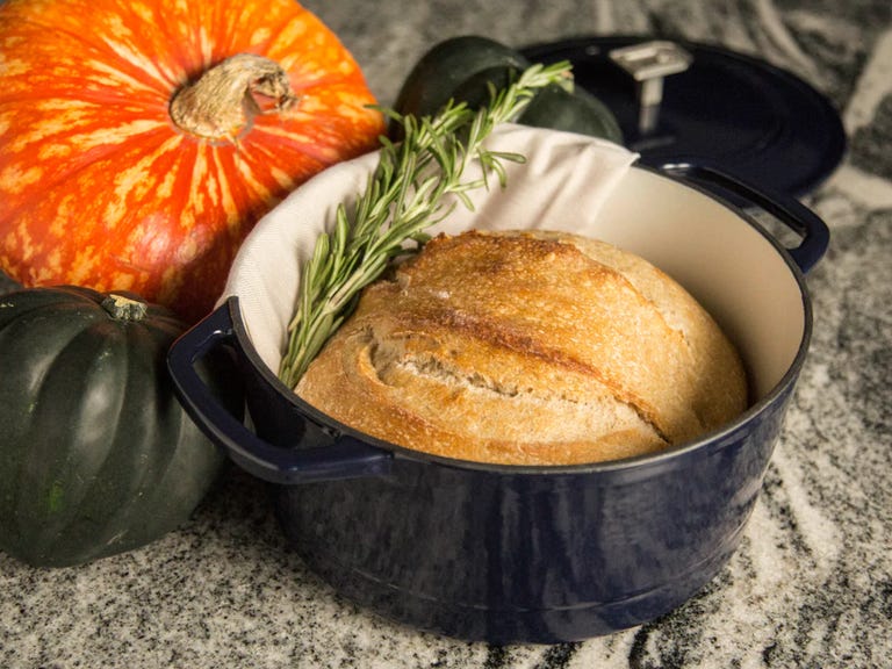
Of the navy dutch oven and the rosemary sprig, which is a longer way from the camera? Reply in plain English.
Depth comparison of the navy dutch oven and the rosemary sprig: the farther is the rosemary sprig.
Of the dutch oven lid and the loaf of bread, which is a longer way from the camera? Reply in plain English.
Depth comparison of the dutch oven lid and the loaf of bread: the farther is the dutch oven lid.
Of the spot at pixel x=642, y=361 and the dark green squash located at x=495, y=70, which is a longer way from the camera? Reply in plain English.
Depth comparison of the spot at pixel x=642, y=361 and the dark green squash located at x=495, y=70: the farther is the dark green squash located at x=495, y=70.
Of the white cloth liner and the spot at pixel x=418, y=568, which is a longer way from the camera? Reply in plain English.
Depth comparison of the white cloth liner and the spot at pixel x=418, y=568: the farther is the white cloth liner.
Of the spot at pixel x=561, y=565 and the spot at pixel x=202, y=202, which is a longer way from the camera? Reply in plain English.
Depth comparison of the spot at pixel x=561, y=565 and the spot at pixel x=202, y=202: the farther is the spot at pixel x=202, y=202.
The dark green squash located at x=495, y=70 to the navy dutch oven located at x=523, y=511, how far (m)? Reply in plain English.
Measured in 3D, the distance from the dark green squash located at x=495, y=70 to the navy dutch oven located at x=523, y=511 is 0.336 metres.
